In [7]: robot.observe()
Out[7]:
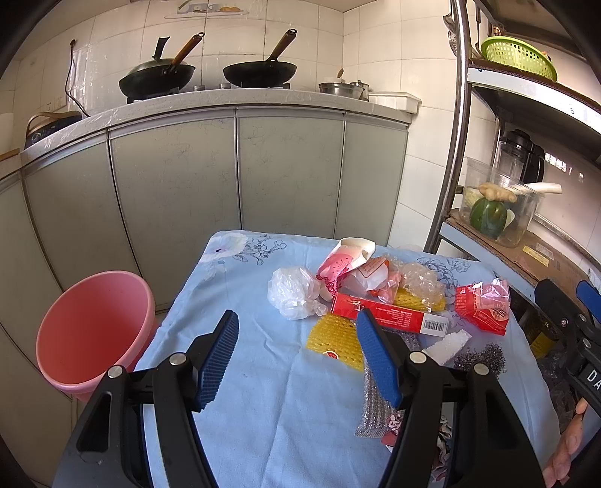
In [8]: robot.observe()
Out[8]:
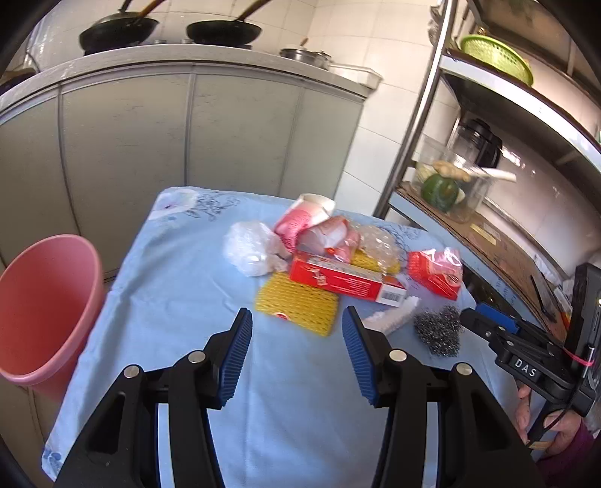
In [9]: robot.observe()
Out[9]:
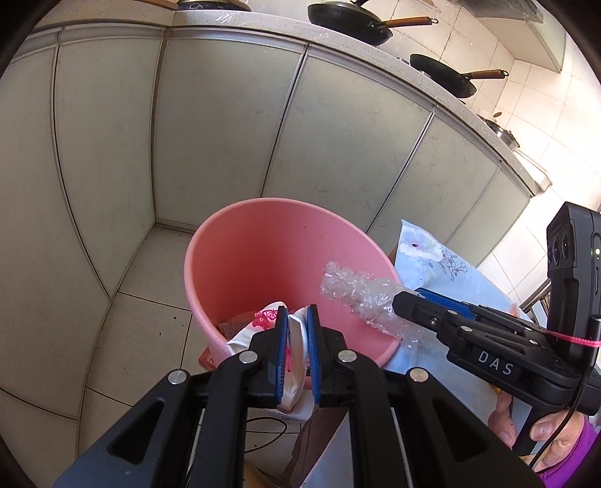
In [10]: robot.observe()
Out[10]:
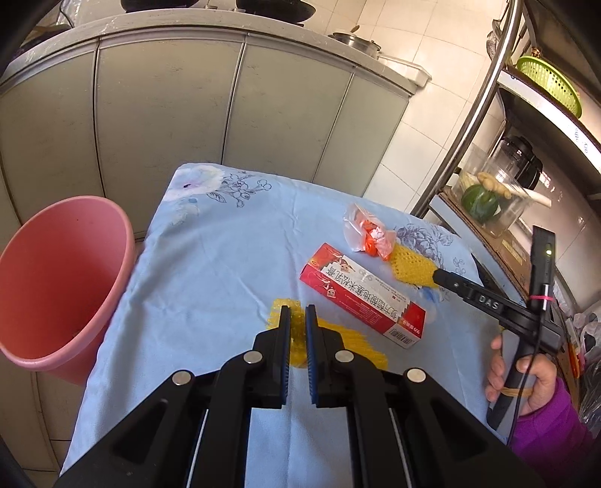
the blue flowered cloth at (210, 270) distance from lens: 8.1 in
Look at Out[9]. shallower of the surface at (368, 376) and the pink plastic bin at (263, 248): the surface at (368, 376)
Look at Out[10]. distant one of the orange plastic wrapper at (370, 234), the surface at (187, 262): the orange plastic wrapper at (370, 234)
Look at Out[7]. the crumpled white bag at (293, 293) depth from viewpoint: 9.7 in
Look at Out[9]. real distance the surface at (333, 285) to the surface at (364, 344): 3.2 in
